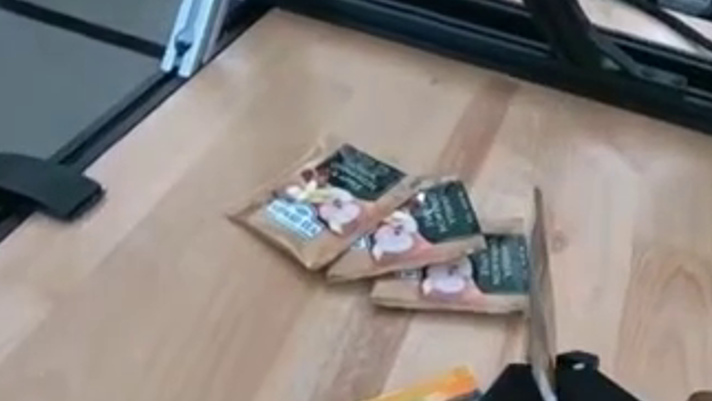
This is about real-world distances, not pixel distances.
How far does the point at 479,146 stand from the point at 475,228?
95 millimetres

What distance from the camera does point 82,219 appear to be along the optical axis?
36.0 cm

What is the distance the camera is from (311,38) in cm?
50.3

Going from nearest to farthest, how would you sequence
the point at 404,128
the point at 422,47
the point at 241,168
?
the point at 241,168 → the point at 404,128 → the point at 422,47

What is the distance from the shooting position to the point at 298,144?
416 mm

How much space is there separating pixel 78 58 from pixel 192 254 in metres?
1.773

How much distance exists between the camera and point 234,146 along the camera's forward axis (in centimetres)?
41.0

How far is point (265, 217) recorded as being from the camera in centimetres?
35.6

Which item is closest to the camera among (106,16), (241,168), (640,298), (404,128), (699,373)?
(699,373)

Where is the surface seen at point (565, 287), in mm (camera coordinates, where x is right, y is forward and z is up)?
(104, 341, -43)

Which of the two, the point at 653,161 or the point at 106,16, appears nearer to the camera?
the point at 653,161

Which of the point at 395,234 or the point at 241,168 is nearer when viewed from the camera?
the point at 395,234

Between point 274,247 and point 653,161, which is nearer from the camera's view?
point 274,247

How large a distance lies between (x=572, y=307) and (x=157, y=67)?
0.287m

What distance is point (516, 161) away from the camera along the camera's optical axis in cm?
41.6

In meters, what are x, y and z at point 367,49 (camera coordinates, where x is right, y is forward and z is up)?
(0.009, 0.500, 0.102)

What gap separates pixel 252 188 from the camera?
38.3 centimetres

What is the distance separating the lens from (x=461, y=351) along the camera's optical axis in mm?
310

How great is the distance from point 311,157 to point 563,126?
163 mm

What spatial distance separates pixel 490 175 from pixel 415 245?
9.0cm

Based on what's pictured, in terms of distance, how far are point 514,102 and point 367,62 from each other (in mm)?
101

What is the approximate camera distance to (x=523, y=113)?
45.7cm

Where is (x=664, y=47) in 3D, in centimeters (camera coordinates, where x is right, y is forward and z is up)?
(22.6, 50.4, 11.4)
